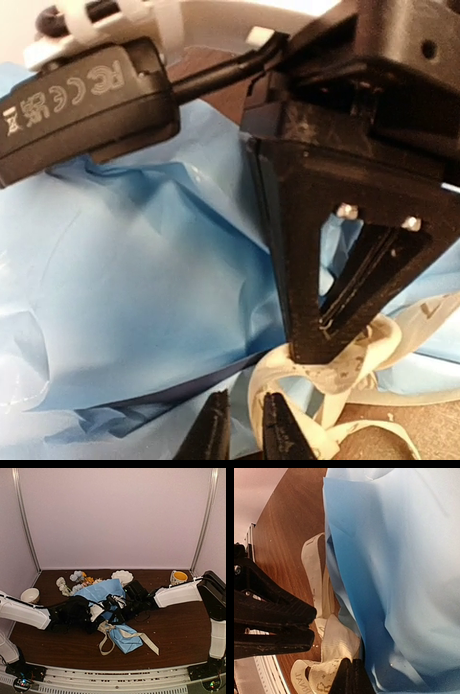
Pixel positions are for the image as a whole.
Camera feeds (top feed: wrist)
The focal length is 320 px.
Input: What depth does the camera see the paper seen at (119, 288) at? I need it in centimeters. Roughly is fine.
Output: 11 cm.
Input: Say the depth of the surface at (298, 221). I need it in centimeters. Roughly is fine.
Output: 7 cm.
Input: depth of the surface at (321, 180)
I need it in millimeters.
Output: 65 mm.
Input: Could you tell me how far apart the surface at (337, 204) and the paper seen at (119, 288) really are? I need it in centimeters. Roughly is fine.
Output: 8 cm.
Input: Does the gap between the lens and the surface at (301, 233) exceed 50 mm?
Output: Yep.
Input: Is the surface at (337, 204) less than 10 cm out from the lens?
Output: Yep.
